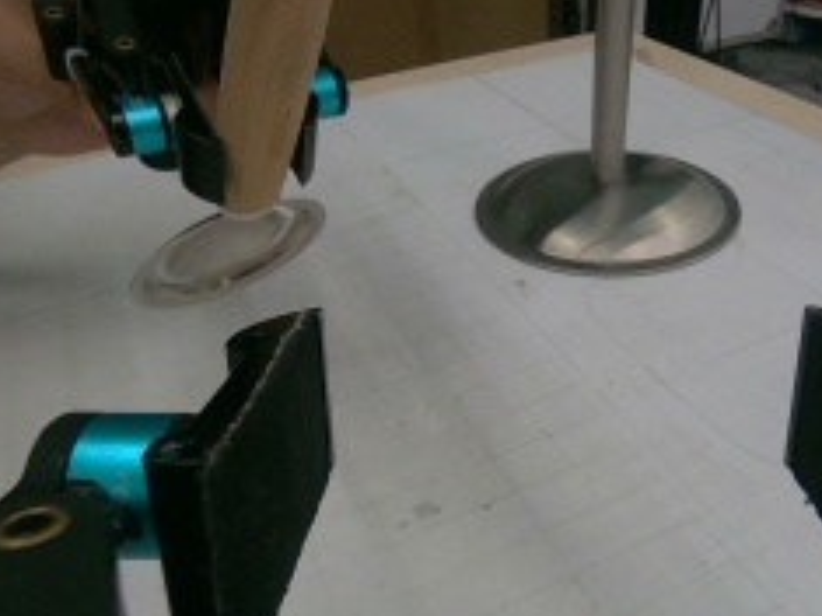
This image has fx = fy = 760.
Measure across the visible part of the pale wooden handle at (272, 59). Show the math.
Physical size ≈ 1.9 cm
Endpoints: (224, 51), (314, 67)
Size in the image = sqrt((314 - 224)^2 + (67 - 51)^2) = 91 px
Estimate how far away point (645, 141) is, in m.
0.508
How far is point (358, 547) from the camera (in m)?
0.253
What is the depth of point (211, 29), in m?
0.255
